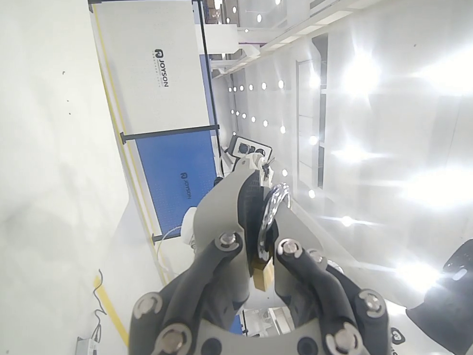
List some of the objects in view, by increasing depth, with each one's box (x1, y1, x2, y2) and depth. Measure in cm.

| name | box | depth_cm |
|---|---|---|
| white partition panel | [94, 0, 210, 133] | 236.7 |
| blue partition panel | [136, 131, 216, 234] | 295.9 |

